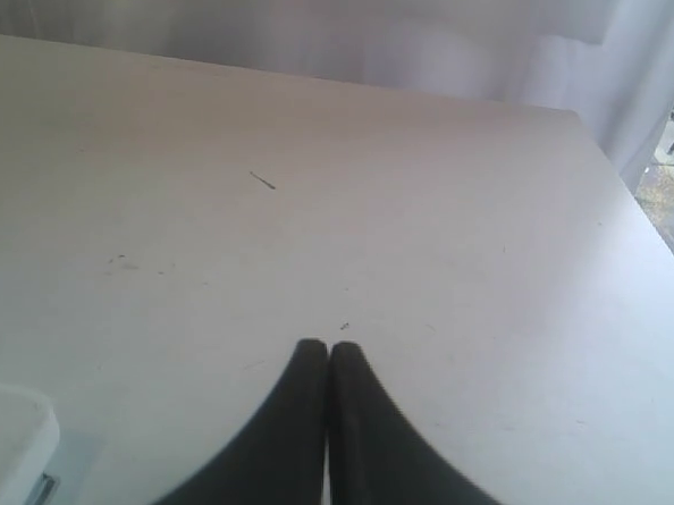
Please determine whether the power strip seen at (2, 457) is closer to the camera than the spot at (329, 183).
yes
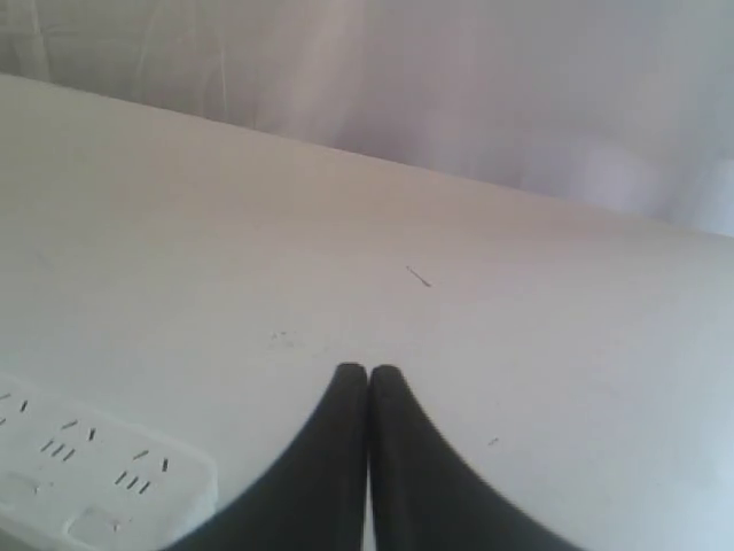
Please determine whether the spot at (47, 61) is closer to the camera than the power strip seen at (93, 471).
no
